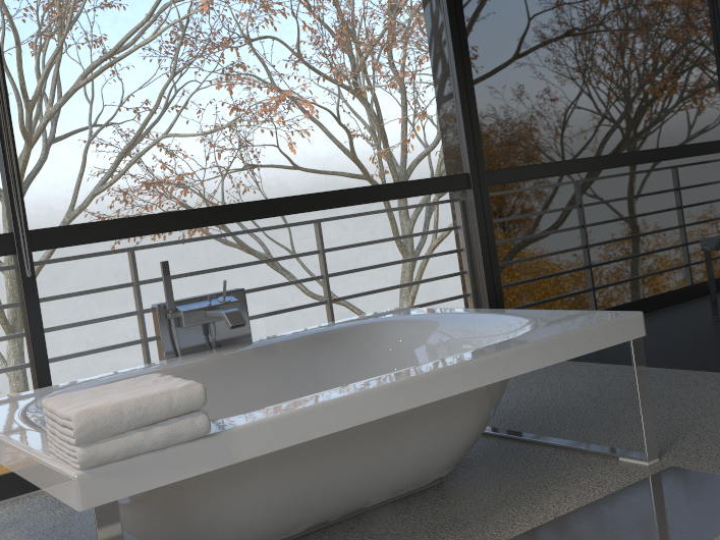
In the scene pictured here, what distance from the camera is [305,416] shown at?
228 cm

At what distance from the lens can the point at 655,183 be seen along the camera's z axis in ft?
14.2

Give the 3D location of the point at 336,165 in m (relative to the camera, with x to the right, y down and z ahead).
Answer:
(-0.17, -0.76, 6.55)

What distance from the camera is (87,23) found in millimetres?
5590

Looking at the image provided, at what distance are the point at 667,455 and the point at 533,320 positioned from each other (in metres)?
0.63

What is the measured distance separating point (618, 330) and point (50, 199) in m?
3.55

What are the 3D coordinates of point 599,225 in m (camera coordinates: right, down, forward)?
(1.21, -0.23, 4.62)

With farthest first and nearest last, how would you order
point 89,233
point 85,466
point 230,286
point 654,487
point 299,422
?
1. point 230,286
2. point 89,233
3. point 654,487
4. point 299,422
5. point 85,466

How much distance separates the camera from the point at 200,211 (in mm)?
4217

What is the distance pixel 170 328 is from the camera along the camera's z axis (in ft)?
11.6

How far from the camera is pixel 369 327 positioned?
148 inches

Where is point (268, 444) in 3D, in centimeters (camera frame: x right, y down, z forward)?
(-22, 43, 221)

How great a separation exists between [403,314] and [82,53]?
9.87 feet

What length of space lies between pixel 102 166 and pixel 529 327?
3245 mm

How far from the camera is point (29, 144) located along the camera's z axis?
15666mm

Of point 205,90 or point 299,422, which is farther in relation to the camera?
point 205,90

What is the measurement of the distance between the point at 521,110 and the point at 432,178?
610 millimetres

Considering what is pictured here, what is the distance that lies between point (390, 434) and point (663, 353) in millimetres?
2183

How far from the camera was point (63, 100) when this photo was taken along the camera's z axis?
16005 mm

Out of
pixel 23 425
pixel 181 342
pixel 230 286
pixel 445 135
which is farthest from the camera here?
pixel 445 135

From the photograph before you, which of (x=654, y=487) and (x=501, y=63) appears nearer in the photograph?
(x=654, y=487)

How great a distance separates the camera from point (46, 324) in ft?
16.9

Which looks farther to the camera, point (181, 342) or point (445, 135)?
point (445, 135)
